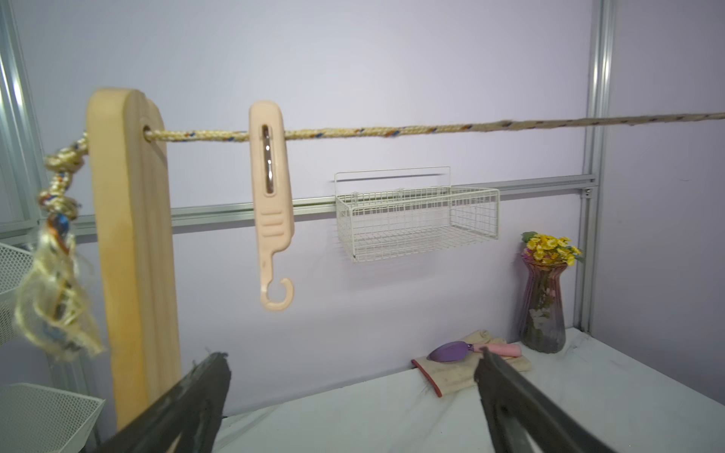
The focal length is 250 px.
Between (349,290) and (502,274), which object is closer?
(349,290)

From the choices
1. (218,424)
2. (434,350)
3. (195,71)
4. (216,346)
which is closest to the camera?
(218,424)

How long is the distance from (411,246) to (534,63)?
1.659ft

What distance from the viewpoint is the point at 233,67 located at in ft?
1.541

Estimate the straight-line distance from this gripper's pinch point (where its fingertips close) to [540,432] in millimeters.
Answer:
56

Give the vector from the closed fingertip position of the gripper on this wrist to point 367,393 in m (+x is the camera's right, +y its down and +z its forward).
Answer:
(0.023, 0.296, 0.456)

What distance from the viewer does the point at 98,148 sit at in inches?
3.55

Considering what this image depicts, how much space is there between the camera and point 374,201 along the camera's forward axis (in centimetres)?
55.2

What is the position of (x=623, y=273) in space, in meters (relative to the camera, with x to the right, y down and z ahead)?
(0.681, 0.121, 0.648)

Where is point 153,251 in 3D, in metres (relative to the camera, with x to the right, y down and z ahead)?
(-0.085, 0.011, 0.107)

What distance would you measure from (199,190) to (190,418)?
493 mm

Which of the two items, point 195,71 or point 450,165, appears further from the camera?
point 450,165

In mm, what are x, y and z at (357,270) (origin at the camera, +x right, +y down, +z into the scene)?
(1, 102, 577)

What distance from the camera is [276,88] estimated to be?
490mm

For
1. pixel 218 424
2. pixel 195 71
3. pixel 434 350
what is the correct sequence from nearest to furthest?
pixel 218 424
pixel 195 71
pixel 434 350

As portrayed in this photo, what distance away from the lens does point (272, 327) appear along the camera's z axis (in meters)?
0.549

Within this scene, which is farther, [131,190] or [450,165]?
[450,165]

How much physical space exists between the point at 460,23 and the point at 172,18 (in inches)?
22.03

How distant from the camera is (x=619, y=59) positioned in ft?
1.993

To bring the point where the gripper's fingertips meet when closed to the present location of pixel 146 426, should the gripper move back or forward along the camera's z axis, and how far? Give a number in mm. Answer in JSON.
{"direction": "back", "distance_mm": 32}

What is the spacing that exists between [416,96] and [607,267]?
668mm

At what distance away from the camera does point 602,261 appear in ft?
2.266

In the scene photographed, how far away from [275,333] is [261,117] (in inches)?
21.18

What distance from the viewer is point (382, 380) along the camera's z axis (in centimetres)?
58.2

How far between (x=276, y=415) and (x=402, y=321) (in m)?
0.326

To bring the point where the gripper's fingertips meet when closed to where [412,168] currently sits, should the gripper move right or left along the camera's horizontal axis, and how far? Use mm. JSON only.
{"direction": "right", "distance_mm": 124}

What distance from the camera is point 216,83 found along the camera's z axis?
0.467 m
